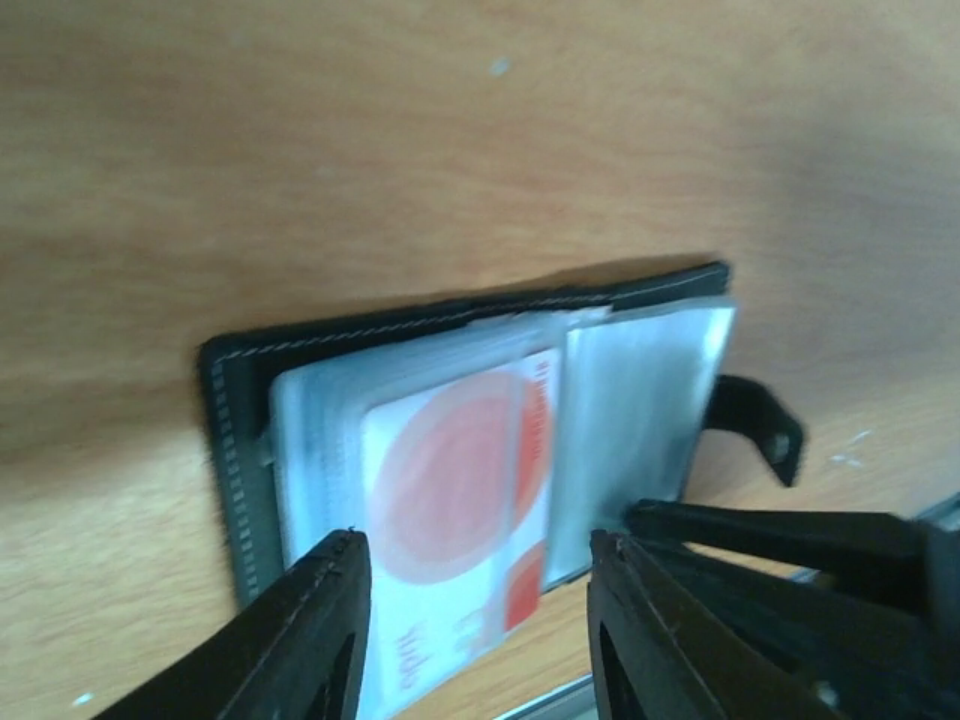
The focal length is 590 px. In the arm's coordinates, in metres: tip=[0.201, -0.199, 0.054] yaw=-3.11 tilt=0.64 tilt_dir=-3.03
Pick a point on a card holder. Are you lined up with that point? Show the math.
Card holder: at (242, 363)
Spot straight below the gripper: (388, 474)
Gap right in the picture ≈ -0.021 m
Gap up in the picture ≈ 0.026 m
Picture right, in the arm's axes = (cos(yaw), sin(yaw)) = (cos(-3.11), sin(-3.11)) = (-1.000, -0.032)
Picture up, in the arm's axes = (-sin(yaw), cos(yaw)) = (0.032, -1.000)
Move = gap right * picture right + gap up * picture up = -0.021 * (-1.000, -0.032) + 0.026 * (0.032, -1.000) = (0.022, -0.025) m
Target = tip + move = (0.201, -0.199) + (0.022, -0.025) = (0.223, -0.224) m
Length of the move = sqrt(0.022^2 + (-0.025)^2) = 0.033 m
Lined up (within 0.02 m)? 0.033 >= 0.02, so no
